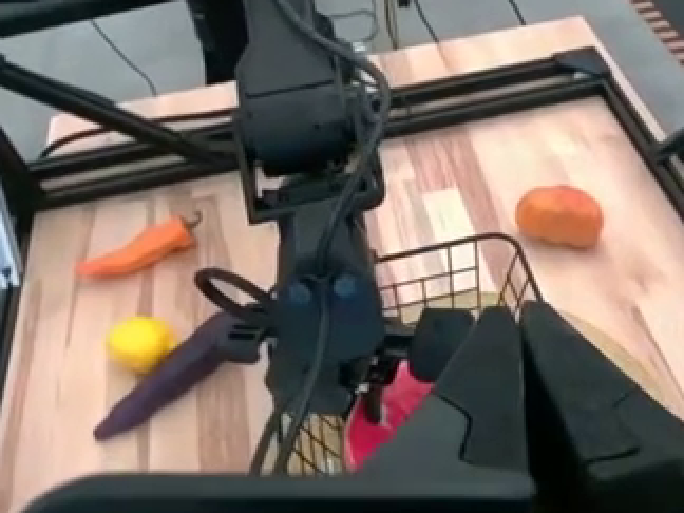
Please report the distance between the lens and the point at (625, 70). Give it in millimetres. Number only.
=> 2230
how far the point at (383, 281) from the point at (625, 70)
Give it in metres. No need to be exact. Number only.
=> 1.90
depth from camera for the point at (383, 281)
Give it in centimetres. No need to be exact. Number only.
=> 73
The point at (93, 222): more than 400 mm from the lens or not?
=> yep
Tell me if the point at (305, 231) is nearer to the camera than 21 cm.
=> nope
